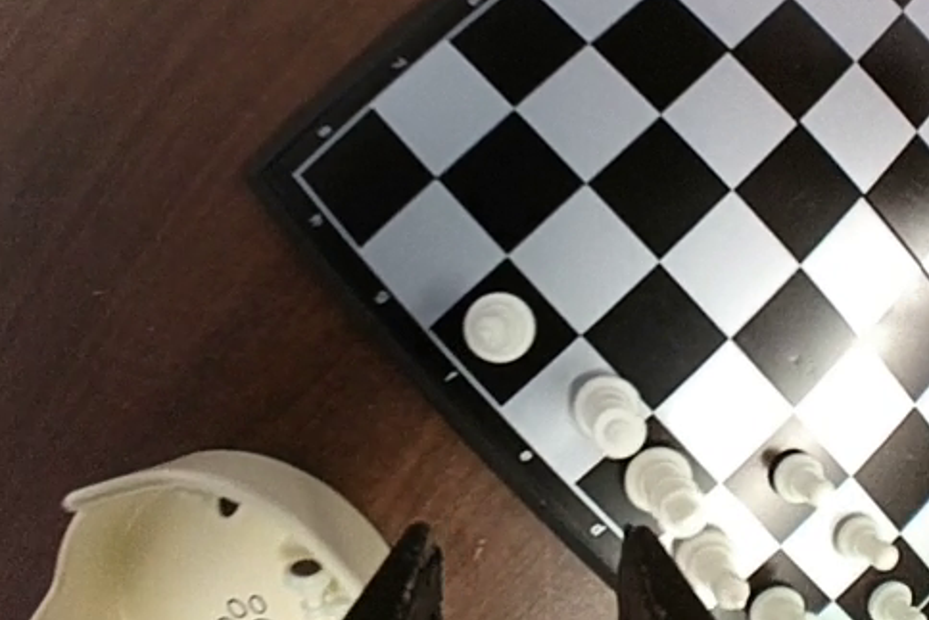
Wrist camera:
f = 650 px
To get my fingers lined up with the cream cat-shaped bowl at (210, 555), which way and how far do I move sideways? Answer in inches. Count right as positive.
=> -4.4
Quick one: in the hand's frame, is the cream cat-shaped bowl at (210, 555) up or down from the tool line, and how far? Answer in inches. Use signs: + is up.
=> -3.8
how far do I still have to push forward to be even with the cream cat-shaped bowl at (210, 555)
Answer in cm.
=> 5.8
